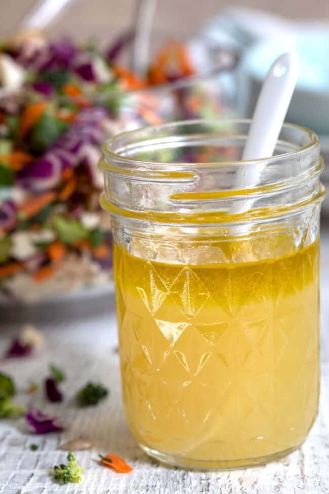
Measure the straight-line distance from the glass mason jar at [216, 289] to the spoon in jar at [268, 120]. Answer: 5.7 cm.
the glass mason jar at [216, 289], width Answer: 6.5 cm.
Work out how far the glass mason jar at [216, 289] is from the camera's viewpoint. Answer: 34.2 cm.
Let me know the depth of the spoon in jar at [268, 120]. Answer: 34.9 cm.
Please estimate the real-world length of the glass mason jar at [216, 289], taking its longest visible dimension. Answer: 11.1 cm.
